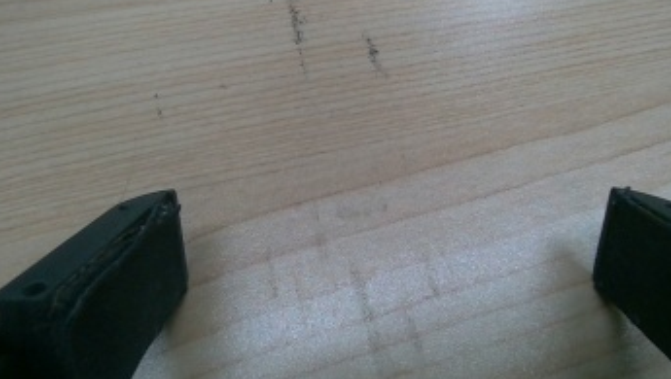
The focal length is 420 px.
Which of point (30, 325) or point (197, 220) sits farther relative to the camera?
point (197, 220)

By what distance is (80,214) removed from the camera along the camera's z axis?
11.4 centimetres

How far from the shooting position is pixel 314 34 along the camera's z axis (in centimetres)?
13.5

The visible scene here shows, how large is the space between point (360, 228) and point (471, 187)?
33 millimetres

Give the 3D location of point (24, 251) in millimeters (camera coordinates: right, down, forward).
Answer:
(-80, 16, 110)

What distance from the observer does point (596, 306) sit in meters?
0.10

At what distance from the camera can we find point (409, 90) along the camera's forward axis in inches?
5.03

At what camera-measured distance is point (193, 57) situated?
0.13m

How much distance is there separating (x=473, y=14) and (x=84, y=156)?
0.421 ft

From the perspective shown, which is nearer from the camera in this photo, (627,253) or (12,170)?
(627,253)

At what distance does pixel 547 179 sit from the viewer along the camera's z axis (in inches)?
4.60

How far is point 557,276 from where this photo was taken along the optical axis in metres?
0.11

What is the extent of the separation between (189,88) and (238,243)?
0.171ft

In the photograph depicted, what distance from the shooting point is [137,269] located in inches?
2.84

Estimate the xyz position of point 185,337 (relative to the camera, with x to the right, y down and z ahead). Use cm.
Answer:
(-3.5, 3.5, 10.1)

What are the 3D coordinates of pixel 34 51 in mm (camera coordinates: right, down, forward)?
(-96, -44, 134)

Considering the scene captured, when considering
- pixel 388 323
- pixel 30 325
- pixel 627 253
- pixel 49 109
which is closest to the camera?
pixel 30 325

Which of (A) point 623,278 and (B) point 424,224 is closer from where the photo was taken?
(A) point 623,278

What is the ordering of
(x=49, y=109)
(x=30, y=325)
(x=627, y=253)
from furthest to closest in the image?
(x=49, y=109)
(x=627, y=253)
(x=30, y=325)

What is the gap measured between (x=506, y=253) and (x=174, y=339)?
0.09 metres

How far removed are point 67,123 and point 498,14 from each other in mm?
140

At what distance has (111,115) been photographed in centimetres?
12.5

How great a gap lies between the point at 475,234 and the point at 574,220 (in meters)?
0.03
